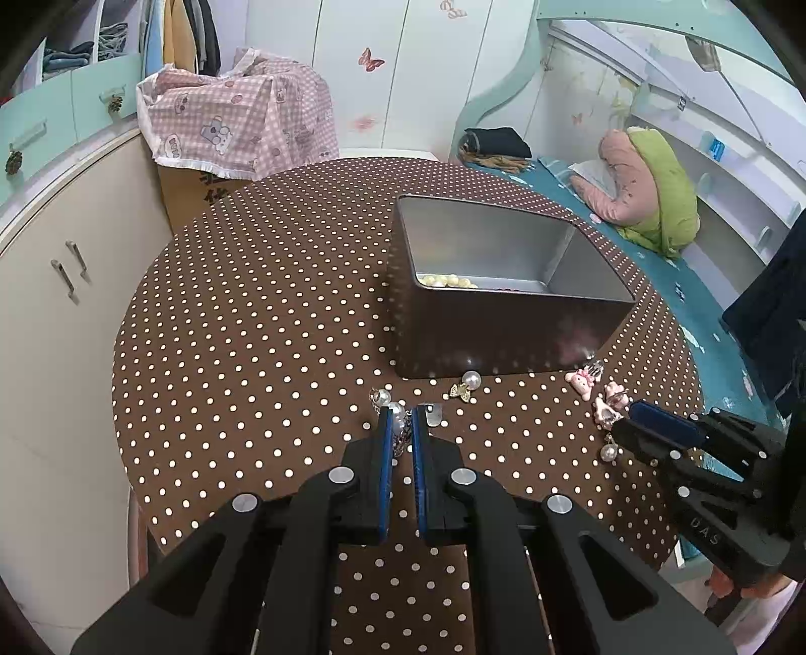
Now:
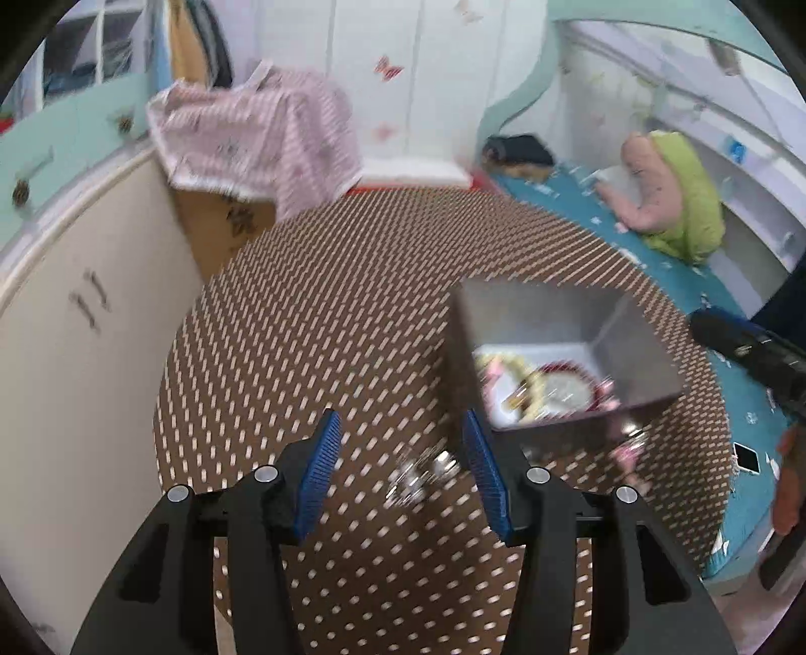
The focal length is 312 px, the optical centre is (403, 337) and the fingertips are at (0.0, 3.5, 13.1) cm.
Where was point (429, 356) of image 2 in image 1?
[381, 291]
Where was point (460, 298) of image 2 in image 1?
[398, 207]
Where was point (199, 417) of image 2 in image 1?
[158, 347]
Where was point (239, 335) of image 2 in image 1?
[205, 276]
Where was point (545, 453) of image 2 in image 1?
[489, 366]
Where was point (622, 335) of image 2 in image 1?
[573, 266]
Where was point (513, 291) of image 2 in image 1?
[452, 207]
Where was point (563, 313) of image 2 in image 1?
[512, 243]
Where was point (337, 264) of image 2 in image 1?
[302, 214]
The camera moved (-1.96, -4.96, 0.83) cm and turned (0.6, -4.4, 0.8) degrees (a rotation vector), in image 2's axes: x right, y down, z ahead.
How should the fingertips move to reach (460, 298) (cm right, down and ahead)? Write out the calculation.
Match in image 1: (398, 207)
Lens distortion: small
Corrected for the turn = (398, 207) rotated by (-0.6, 4.4, -0.8) degrees = (420, 211)
Parallax in y = 211 - 298 = -87 px
Pixels from centre = 211 - 337 = -126 px
Depth = (focal length · move down - pixels from centre · move ahead) / parallax = (312 · (-4.96) - (-126) · 0.83) / (-87) = (-1547.52 - (-104.58)) / (-87) = -1442.94 / (-87) = 16.6 cm
Right of the camera = (x - centre x) · depth / focal length = (460 - 403) · 16.6 / 312 = 3.0 cm
Down from the camera = (y - centre y) · depth / focal length = (298 - 337) · 16.6 / 312 = -2.1 cm
From the fingertips = (right, down, depth) - fingertips = (3.0, -2.1, 16.6) - (0.0, 3.5, 13.1) = (3.0, -5.6, 3.5) cm
Between the fingers? no
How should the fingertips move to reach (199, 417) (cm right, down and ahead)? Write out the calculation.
Match in image 1: (158, 347)
Lens distortion: too large to triangulate
Depth by eye ≈ 17.7 cm
Right of the camera ≈ -14.2 cm
Down from the camera ≈ 5.5 cm
From the fingertips = (right, down, depth) - fingertips = (-14.2, 5.5, 17.7) - (0.0, 3.5, 13.1) = (-14.2, 2.0, 4.6) cm
Between the fingers? no
